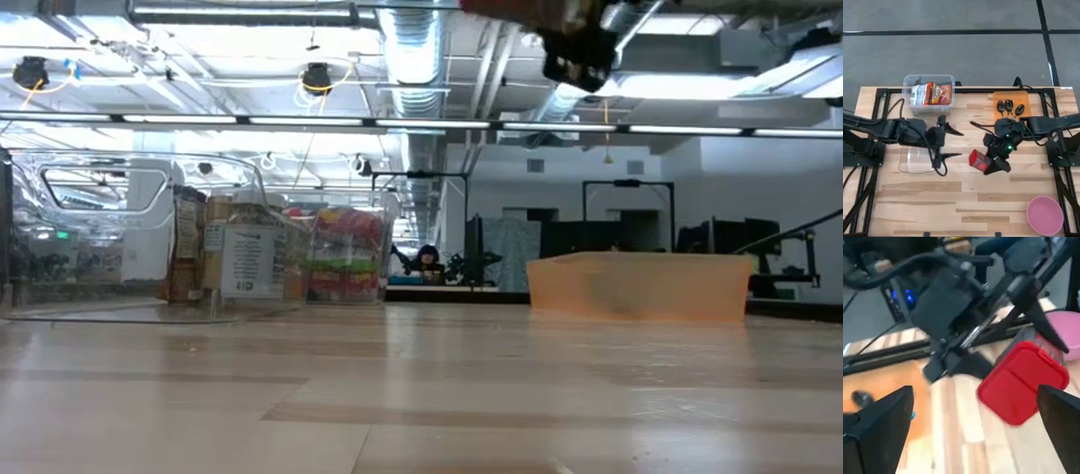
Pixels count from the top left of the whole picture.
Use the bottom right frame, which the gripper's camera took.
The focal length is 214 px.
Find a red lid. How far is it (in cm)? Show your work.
Pixel: (1024, 382)
Edge pixels: (995, 414), (1050, 355)
Apparent size = √((1050 − 995)² + (414 − 355)²) = 81 px
Real size ≈ 6.5 cm
Depth = focal length × real size / apparent size = 214 × 6.5 / 81 = 17.2 cm
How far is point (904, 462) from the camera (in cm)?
41.5
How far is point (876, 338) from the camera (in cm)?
79.9
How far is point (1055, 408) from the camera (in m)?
0.090
